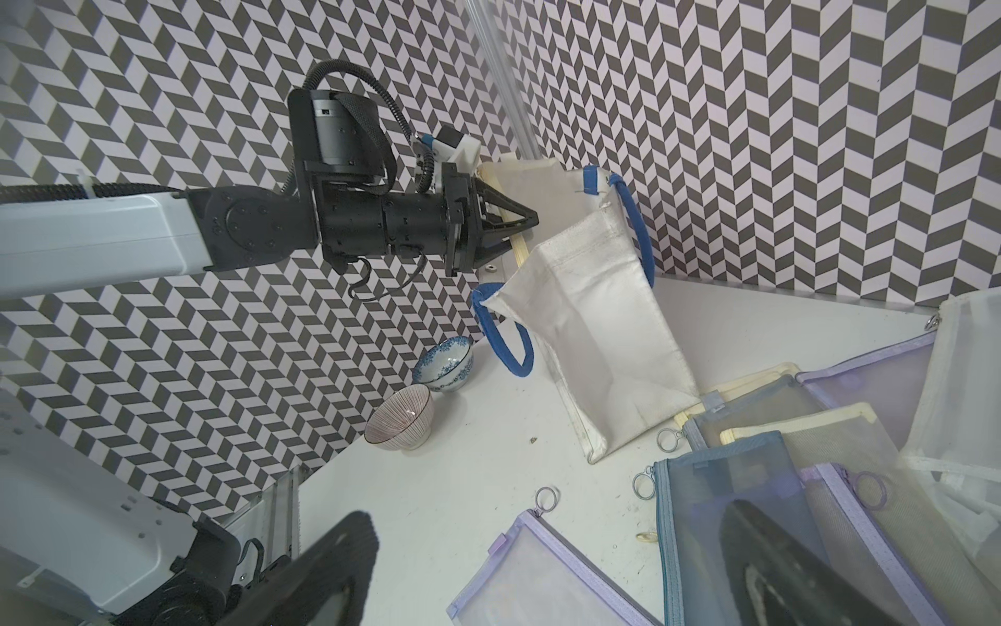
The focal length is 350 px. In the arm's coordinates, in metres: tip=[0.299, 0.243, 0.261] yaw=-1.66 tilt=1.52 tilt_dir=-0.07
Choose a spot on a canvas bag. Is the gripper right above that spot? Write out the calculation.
Canvas bag: at (596, 325)
Spot straight below the gripper: below the image
Error right in the image ≈ 0.035 m
Error up in the image ≈ 0.250 m
Image right, in the arm's axes = (cos(yaw), sin(yaw)) = (cos(-1.66), sin(-1.66)) = (-0.089, -0.996)
Image up, in the arm's axes = (-sin(yaw), cos(yaw)) = (0.996, -0.089)
Move = error right × image right + error up × image up = 0.035 × (-0.089, -0.996) + 0.250 × (0.996, -0.089) = (0.246, -0.057) m
Goal = tip + move = (0.299, 0.243) + (0.246, -0.057) = (0.545, 0.186) m
Distance to move = √(0.246² + (-0.057)²) = 0.253 m
Lined up (within 0.02 m)? 0.253 ≥ 0.02, so no
